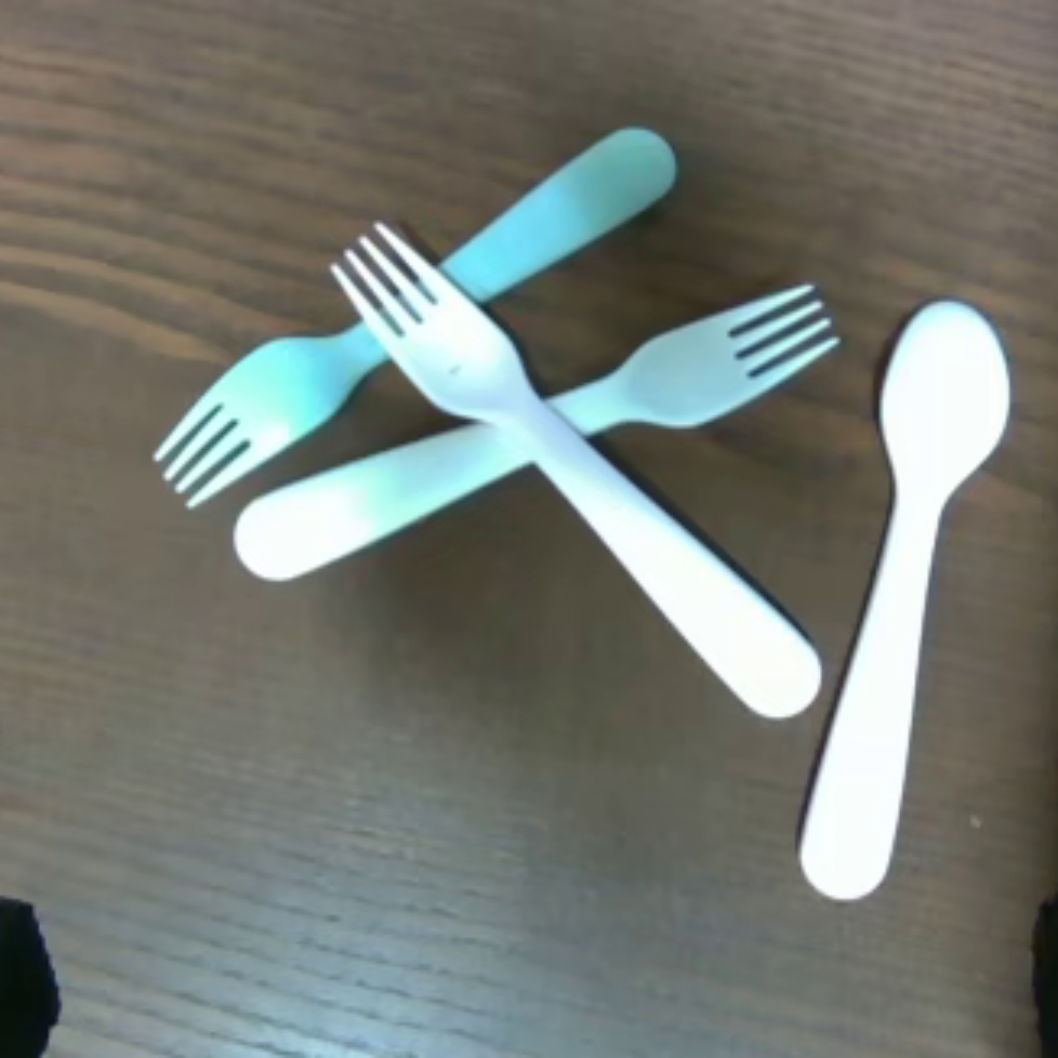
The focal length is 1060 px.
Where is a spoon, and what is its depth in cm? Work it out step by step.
Position in the image: (946, 384)
Endpoints: (854, 898), (963, 305)
Span in pixels = √((963 - 854)² + (898 - 305)²) = 603 px
True span ≈ 15.9 cm
Depth = focal length · true span / span in pixels = 1060 · 15.9 / 603 = 28.0 cm
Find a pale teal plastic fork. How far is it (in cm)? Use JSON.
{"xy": [287, 384], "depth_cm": 26.7}
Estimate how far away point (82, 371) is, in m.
0.274
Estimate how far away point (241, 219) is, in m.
0.283
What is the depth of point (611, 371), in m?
0.280
